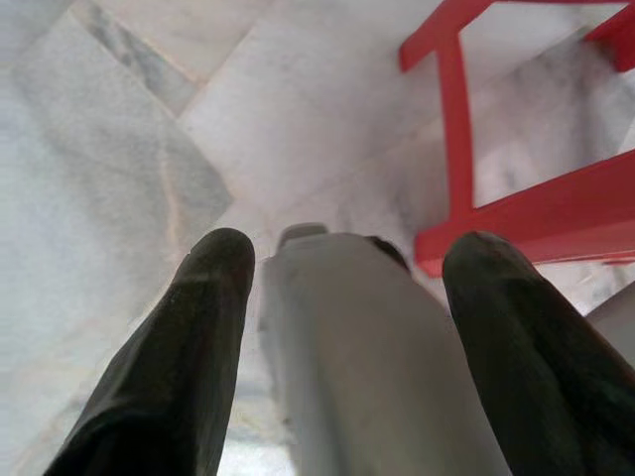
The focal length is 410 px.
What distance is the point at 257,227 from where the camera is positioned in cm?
52.3

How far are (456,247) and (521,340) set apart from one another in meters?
0.032

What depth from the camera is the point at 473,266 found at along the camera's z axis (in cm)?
8.4

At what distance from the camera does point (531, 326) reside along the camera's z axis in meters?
0.066

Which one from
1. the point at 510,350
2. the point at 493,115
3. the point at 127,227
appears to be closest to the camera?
the point at 510,350

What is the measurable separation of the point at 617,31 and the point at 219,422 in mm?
734

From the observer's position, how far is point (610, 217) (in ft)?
0.867

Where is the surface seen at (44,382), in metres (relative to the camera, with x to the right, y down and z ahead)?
(-0.332, 0.174, 0.486)

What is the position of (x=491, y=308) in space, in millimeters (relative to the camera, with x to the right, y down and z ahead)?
(32, 13, 76)

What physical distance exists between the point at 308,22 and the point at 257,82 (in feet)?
0.362

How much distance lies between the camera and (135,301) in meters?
0.502

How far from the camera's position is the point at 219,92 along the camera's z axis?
0.530m

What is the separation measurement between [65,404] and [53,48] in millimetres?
441

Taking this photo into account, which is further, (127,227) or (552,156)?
(552,156)

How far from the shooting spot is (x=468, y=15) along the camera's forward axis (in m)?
0.413

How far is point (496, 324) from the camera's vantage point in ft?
0.244

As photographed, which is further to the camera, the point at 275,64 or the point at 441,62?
the point at 275,64

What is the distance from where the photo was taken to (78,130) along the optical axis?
508mm

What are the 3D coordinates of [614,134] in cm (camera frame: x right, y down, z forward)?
(43.1, -15.1, 59.3)

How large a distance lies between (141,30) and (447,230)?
46.1 centimetres

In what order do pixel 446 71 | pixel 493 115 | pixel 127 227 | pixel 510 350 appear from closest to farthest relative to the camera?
pixel 510 350 < pixel 446 71 < pixel 127 227 < pixel 493 115

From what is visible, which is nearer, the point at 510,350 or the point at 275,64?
the point at 510,350

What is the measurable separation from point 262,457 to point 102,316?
0.264 metres
